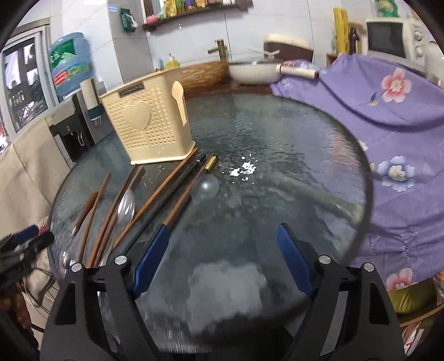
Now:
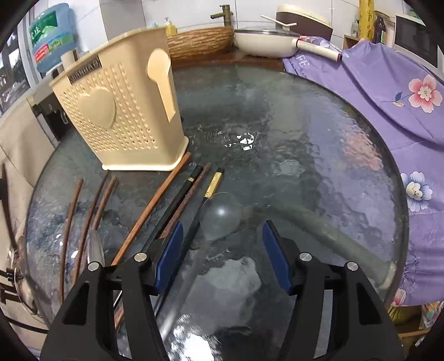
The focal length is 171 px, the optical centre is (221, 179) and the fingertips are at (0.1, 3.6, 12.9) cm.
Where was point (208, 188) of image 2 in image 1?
[207, 163]
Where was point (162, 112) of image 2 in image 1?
[180, 119]
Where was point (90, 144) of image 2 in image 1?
[125, 143]
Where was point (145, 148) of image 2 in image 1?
[167, 143]
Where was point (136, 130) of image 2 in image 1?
[162, 130]
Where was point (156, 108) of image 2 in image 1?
[177, 116]
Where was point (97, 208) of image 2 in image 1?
[123, 196]
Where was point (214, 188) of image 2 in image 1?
[212, 163]
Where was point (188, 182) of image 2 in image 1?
[196, 162]
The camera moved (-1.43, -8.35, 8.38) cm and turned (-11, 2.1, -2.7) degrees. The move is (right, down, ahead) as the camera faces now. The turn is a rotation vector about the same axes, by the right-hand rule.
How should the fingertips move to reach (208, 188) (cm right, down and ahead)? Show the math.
In image 1: (207, 163)
Lens distortion: small
Corrected for the turn = (207, 163) rotated by (11, -2.1, 2.7) degrees = (202, 128)
Shift in y = 128 - 188 = -60 px
Pixels from centre = 128 - 179 = -51 px
Depth = (focal length * move down - pixels from centre * move ahead) / shift = (171 * (-8.35) - (-51) * 8.38) / (-60) = (-1427.85 - (-427.38)) / (-60) = -1000.47 / (-60) = 16.7 cm
Right of the camera = (x - centre x) * depth / focal length = (208 - 221) * 16.7 / 171 = -1.3 cm
Down from the camera = (y - centre y) * depth / focal length = (188 - 179) * 16.7 / 171 = 0.9 cm
Offset = (right, down, depth) - fingertips = (-1.3, 0.9, 16.7) - (0.1, 3.6, 12.9) = (-1.4, -2.7, 3.8) cm
Would closing now pinch that exact spot? no
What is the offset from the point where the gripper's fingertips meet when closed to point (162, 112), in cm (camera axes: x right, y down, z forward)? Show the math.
In image 1: (180, 119)
Lens distortion: large, but it mostly cancels out here
Corrected for the turn = (180, 119) rotated by (11, -2.1, 2.7) degrees = (173, 76)
Shift in y = 76 - 112 = -36 px
Pixels from centre = 76 - 179 = -103 px
Depth = (focal length * move down - pixels from centre * move ahead) / shift = (171 * (-8.35) - (-103) * 8.38) / (-36) = (-1427.85 - (-863.14)) / (-36) = -564.71 / (-36) = 15.7 cm
Right of the camera ~ -6.0 cm
Down from the camera ~ -6.8 cm
Offset = (right, down, depth) - fingertips = (-6.0, -6.8, 15.7) - (0.1, 3.6, 12.9) = (-6.1, -10.4, 2.8) cm
Would closing now pinch that exact spot? no
